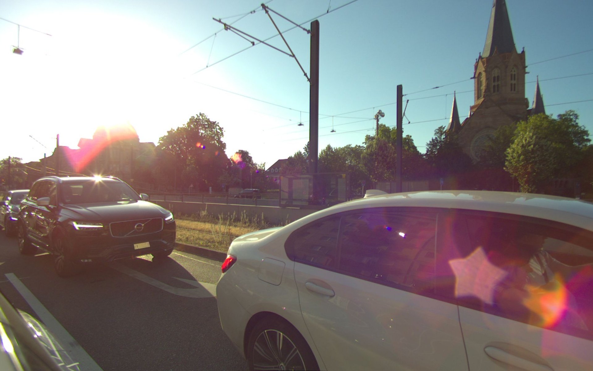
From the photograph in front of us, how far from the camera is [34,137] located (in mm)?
33344

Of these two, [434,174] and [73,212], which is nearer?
[73,212]

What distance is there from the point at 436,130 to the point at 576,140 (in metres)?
23.9

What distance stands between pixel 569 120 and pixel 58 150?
235ft

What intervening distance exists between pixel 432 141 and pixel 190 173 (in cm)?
5254

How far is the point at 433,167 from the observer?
6190 centimetres

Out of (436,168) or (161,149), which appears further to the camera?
(161,149)

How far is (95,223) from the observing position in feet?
16.7

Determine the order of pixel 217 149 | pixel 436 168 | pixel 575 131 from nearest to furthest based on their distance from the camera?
pixel 575 131 < pixel 436 168 < pixel 217 149

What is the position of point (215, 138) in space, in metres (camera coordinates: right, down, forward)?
(-18.49, -10.75, 74.13)

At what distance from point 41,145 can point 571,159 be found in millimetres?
69569

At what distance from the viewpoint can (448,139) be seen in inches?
2599

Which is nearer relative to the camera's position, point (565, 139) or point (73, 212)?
point (73, 212)

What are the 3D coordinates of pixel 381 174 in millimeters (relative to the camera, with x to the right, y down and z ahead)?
(10155, -1065, 34792)

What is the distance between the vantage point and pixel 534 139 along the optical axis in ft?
85.5

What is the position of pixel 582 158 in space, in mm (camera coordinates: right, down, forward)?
(42354, -3672, 44897)

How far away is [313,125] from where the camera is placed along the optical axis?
35.9 feet

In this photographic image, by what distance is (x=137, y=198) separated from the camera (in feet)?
22.8

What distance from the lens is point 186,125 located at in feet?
245

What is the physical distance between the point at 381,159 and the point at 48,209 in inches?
1273

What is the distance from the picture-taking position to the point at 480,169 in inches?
2365

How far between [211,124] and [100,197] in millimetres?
72193

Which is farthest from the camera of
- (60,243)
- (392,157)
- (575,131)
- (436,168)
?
(436,168)
